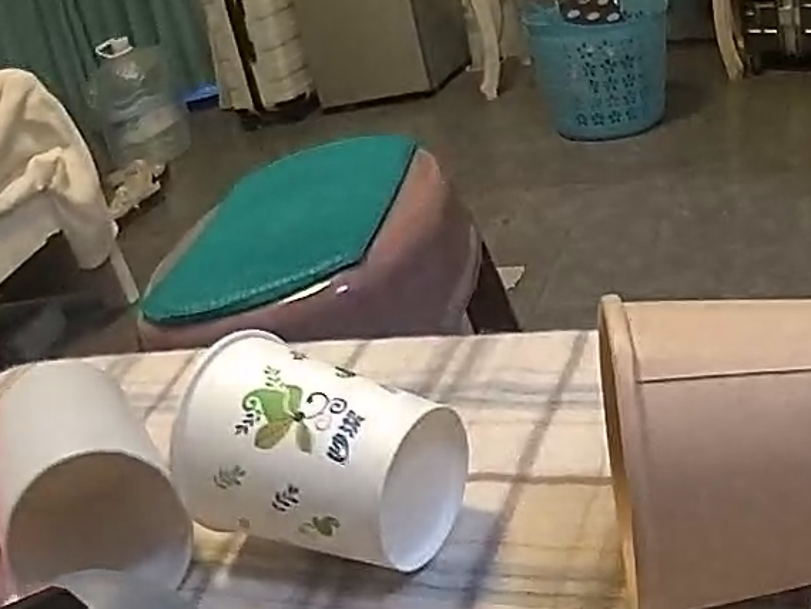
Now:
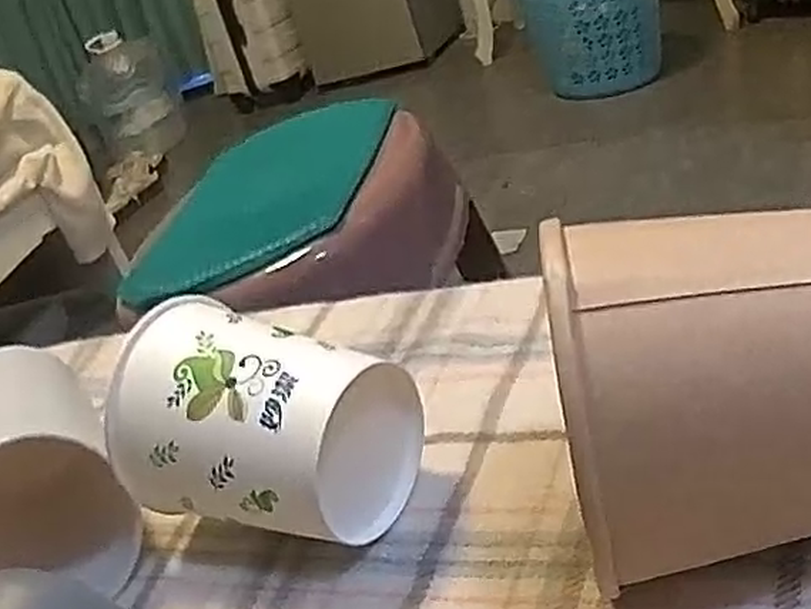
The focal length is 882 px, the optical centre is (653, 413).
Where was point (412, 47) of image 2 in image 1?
[418, 77]
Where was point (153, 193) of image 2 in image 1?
[154, 202]
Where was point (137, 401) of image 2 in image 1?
[205, 426]
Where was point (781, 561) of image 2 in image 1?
[791, 603]
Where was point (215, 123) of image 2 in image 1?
[219, 137]
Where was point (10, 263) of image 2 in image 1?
[13, 262]
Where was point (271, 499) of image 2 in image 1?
[332, 525]
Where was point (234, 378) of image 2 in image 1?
[302, 413]
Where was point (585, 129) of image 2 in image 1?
[585, 170]
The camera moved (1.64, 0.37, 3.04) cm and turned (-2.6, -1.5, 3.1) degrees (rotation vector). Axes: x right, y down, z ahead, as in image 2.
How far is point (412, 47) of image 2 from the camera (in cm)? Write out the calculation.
In image 1: (418, 77)
Lens distortion: too large to triangulate
Depth by eye: about 247.0 cm
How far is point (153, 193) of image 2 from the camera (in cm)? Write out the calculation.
In image 1: (154, 202)
Lens distortion: too large to triangulate
Depth by eye: about 221.0 cm
